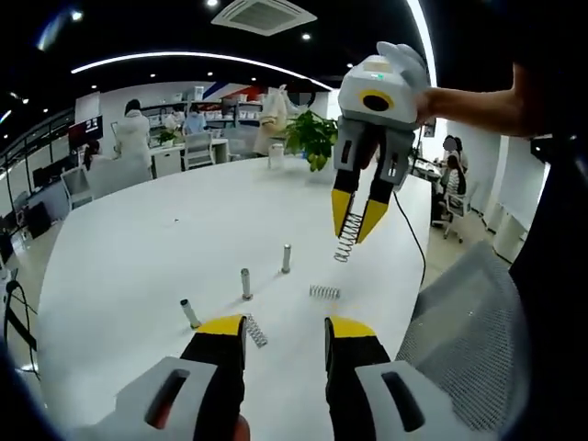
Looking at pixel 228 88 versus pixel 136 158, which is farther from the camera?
pixel 228 88

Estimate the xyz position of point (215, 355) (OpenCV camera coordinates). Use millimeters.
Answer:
(-31, 52, 64)

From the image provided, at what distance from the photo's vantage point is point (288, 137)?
0.843 metres

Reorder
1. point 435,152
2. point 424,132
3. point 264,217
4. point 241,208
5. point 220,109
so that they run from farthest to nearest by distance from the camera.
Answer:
point 220,109
point 435,152
point 424,132
point 241,208
point 264,217

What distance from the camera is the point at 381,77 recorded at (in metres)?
0.103

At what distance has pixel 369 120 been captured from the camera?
164 mm

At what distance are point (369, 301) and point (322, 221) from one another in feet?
0.945

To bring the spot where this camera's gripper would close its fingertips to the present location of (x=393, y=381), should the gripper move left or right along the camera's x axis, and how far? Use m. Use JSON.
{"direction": "right", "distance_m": 0.033}

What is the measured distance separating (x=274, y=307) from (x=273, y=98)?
165.1 centimetres

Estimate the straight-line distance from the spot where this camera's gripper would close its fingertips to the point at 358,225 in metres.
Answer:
0.124

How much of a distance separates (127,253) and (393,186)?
1.725ft

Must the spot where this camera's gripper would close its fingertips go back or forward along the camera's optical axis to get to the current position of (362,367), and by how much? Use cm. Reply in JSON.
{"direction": "back", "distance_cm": 6.2}

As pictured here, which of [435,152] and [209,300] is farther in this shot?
[435,152]

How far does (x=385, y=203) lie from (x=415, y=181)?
1525 mm

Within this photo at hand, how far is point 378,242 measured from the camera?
46.6 centimetres

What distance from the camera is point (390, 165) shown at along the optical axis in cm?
16.6

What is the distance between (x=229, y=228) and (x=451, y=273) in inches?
19.80

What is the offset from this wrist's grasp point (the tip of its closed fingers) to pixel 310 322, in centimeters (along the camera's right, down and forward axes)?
(2.8, 7.8, 14.4)

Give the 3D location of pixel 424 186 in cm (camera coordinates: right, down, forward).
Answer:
(106.5, -34.1, 123.1)

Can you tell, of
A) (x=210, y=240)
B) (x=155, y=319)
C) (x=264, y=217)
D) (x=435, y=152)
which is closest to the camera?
(x=155, y=319)

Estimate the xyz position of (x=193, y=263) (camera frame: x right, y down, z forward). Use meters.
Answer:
(-0.190, 0.067, 0.348)

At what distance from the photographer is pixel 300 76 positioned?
4.252 metres

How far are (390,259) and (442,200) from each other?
9.519ft

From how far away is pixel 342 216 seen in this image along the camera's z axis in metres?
0.188

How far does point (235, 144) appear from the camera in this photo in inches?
95.83

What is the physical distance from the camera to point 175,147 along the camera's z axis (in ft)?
8.328

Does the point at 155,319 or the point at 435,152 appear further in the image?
the point at 435,152
